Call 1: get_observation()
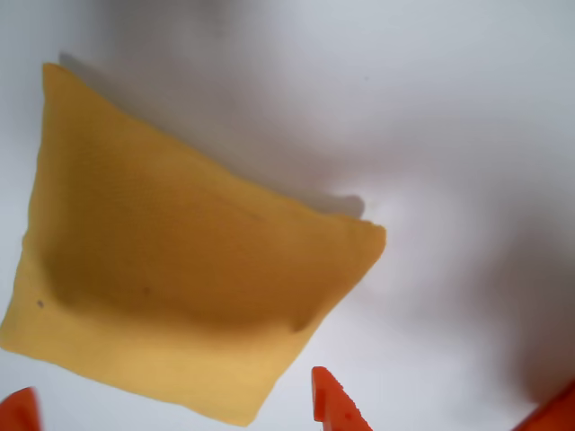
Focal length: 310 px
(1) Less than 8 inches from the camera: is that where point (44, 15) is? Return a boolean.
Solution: true
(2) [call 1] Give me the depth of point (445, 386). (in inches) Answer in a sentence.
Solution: It's 6.6 inches away.
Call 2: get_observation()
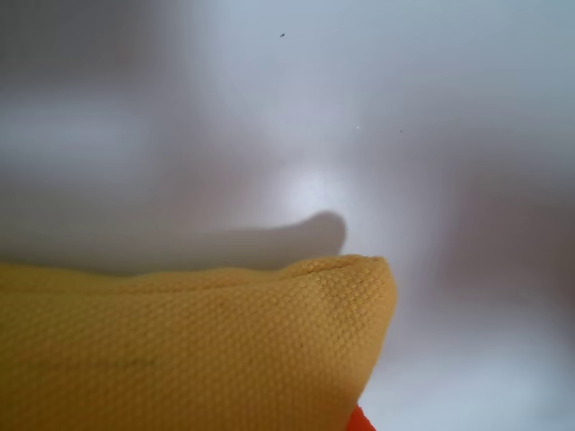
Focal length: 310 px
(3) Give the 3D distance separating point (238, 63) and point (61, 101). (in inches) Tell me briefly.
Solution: Around 1.8 inches.
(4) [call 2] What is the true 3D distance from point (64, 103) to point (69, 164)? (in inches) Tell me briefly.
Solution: Somewhere around 0.6 inches.
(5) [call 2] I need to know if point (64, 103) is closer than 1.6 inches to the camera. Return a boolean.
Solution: false
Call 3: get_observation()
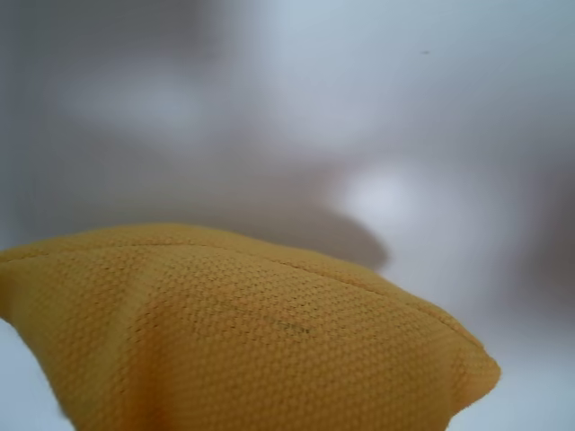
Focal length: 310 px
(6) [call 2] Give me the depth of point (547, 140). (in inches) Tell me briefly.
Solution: Maybe 4.5 inches.
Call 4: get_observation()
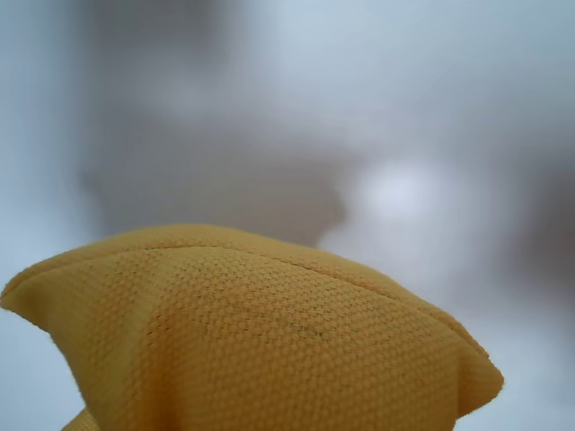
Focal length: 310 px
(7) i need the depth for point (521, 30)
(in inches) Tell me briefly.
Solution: Approximately 4.4 inches.
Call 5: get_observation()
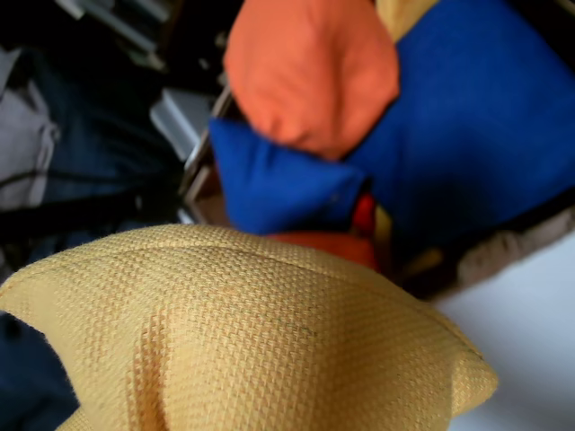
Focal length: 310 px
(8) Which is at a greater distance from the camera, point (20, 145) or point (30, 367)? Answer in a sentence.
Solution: That would be point (20, 145).
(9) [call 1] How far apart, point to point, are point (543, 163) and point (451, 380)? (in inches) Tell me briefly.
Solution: ~4.6 inches
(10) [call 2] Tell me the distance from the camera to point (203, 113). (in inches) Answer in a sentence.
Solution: The depth is 3.4 inches.
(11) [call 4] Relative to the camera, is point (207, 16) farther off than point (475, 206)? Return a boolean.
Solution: false
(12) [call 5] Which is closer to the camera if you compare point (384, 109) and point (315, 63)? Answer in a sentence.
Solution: That would be point (315, 63).
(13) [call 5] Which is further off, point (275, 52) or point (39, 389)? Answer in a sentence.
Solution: That's point (39, 389).
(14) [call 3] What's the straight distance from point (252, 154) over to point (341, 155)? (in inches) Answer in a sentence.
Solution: It comes to 1.2 inches.
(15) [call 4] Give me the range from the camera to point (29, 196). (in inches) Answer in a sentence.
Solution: It's 5.2 inches away.
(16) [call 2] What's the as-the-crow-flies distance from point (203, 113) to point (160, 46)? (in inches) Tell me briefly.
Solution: 0.7 inches
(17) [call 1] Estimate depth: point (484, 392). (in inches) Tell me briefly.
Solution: Around 6.6 inches.
